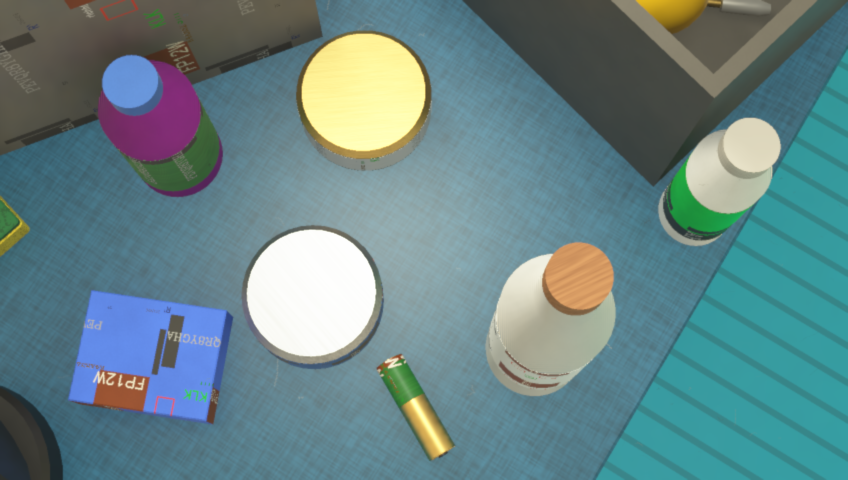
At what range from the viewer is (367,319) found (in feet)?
2.409

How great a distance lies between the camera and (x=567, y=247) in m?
0.543

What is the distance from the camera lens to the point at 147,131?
68.3 cm

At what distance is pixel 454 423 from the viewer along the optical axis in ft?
2.479

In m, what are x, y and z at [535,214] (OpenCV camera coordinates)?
(0.071, -0.016, 0.785)

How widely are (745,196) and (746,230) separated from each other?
3.038ft

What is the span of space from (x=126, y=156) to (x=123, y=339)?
111mm

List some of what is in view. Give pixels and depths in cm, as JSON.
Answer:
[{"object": "bottle", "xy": [551, 319], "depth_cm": 57.8}]

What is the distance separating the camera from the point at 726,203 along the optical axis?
0.682 metres

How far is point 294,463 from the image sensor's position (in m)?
0.750

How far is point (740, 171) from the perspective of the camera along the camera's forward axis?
0.647 m

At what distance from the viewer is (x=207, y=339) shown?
739mm

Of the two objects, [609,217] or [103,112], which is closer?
[103,112]

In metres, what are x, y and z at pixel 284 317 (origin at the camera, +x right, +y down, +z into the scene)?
(-0.083, 0.046, 0.735)

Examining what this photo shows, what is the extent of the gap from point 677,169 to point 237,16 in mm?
294

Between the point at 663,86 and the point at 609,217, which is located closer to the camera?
the point at 663,86

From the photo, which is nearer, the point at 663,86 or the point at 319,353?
the point at 663,86

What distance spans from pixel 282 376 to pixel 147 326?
88 mm
